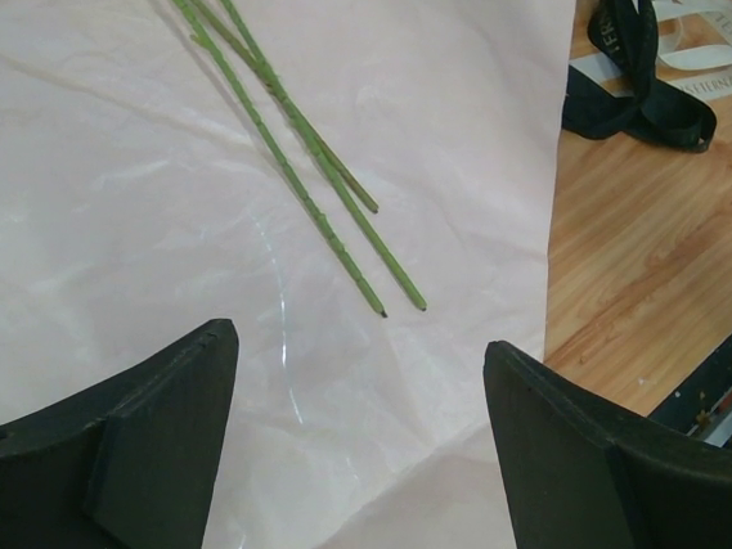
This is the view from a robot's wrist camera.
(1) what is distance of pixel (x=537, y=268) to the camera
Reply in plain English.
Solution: Along the camera's viewing axis, pixel (x=537, y=268) is 35.3 cm out.
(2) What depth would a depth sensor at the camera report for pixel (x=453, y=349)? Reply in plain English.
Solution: Pixel (x=453, y=349) lies at roughly 31.8 cm from the camera.
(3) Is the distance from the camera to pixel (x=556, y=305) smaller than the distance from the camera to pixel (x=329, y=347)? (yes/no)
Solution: no
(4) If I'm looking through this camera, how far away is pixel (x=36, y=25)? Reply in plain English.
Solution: The camera is separated from pixel (x=36, y=25) by 29.0 cm.
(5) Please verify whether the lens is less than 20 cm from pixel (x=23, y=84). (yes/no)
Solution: no
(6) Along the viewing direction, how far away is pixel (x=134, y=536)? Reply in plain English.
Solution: Pixel (x=134, y=536) appears at a camera distance of 8.4 cm.
